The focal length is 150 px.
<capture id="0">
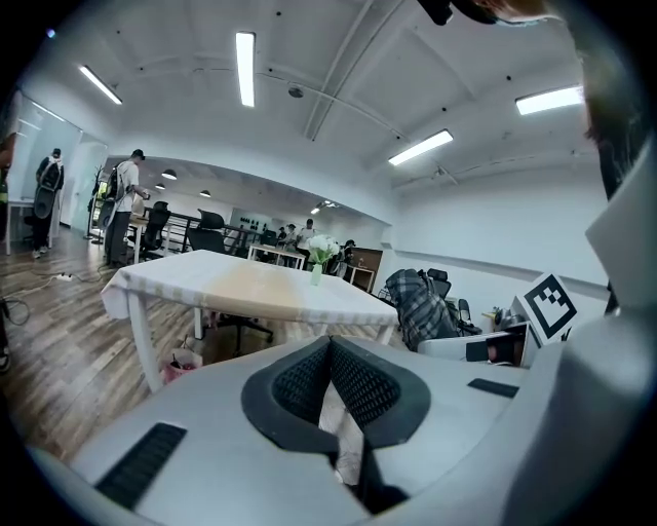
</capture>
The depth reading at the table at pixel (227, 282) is 2.0 ft.
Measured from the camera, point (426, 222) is 11.3 ft away.
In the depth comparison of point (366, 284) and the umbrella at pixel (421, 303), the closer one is the umbrella at pixel (421, 303).
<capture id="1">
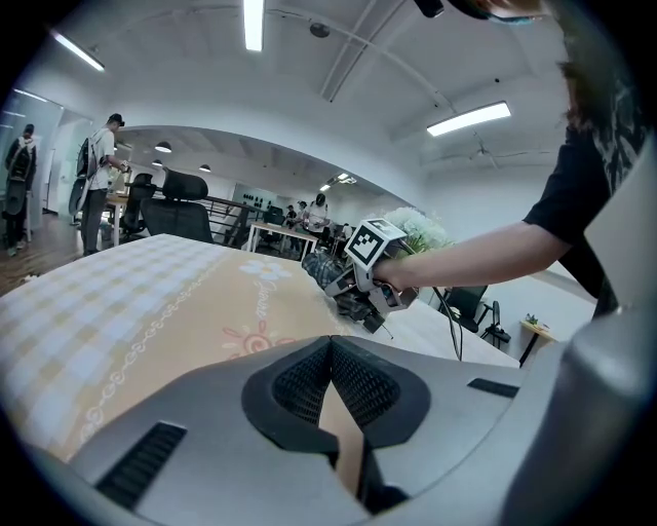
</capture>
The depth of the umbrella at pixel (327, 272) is 1.2 ft.
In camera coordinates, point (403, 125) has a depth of 8.0 ft.
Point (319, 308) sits 1.2 ft from the camera.
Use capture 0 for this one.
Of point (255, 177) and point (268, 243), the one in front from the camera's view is point (255, 177).
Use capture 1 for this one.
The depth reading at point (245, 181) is 15.9 ft.
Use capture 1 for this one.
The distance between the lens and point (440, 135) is 7.1 ft.
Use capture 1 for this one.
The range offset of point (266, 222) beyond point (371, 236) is 10.2 ft.
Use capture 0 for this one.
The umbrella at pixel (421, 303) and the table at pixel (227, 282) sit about 2.3 ft from each other.
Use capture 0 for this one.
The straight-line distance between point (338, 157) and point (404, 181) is 6.2 ft.
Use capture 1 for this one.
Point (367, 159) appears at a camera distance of 9.3 ft.
